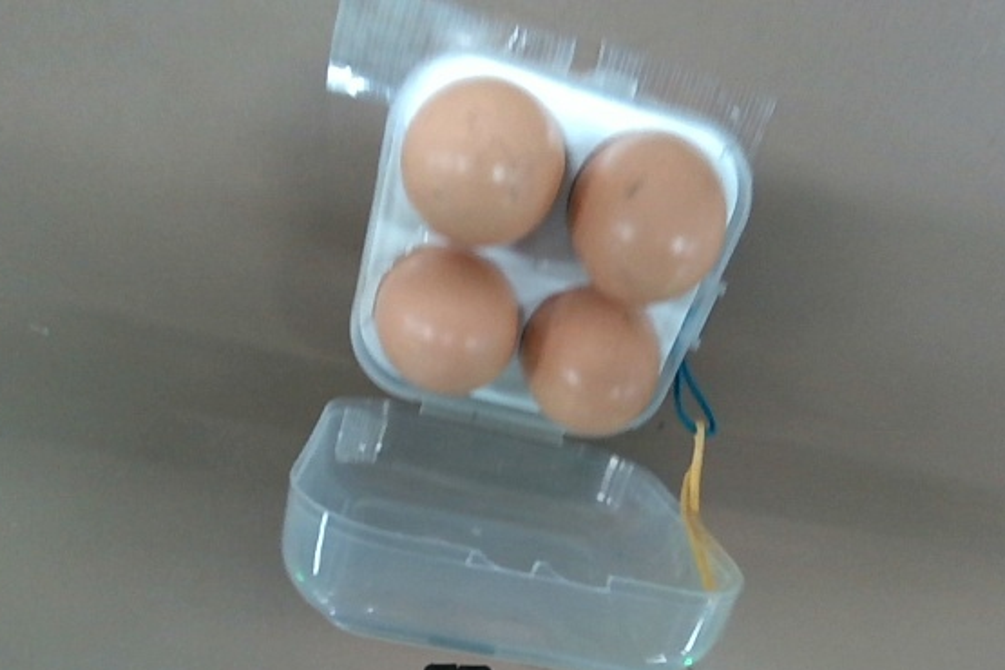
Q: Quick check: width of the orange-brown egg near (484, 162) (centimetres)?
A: 4.2
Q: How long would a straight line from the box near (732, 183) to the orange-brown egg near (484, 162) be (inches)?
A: 3.3
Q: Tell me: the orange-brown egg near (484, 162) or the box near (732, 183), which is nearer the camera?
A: orange-brown egg
